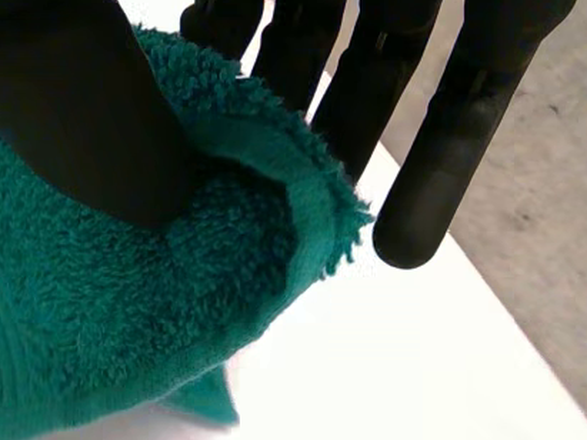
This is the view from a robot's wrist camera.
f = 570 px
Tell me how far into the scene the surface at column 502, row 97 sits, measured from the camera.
Roughly 13.1 cm.

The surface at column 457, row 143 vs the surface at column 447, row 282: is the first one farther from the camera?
No

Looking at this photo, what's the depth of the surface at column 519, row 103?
Roughly 64.8 cm.

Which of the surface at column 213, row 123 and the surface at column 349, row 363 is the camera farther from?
the surface at column 349, row 363

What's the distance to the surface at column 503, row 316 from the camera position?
Close to 64.3 cm.

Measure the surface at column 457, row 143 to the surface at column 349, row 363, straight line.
Looks like 25.1 cm.

